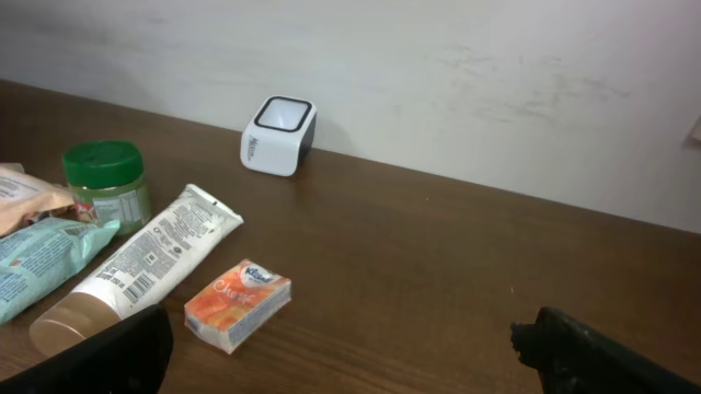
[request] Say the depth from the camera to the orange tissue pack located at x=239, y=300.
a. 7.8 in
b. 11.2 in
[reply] b. 11.2 in
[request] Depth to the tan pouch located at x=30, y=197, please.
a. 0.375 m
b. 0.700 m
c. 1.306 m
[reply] a. 0.375 m
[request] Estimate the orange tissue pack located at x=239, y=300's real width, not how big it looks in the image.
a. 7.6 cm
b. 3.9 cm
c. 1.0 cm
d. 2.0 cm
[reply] a. 7.6 cm
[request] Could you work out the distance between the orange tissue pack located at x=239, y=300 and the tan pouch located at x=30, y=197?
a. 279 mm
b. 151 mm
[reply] a. 279 mm
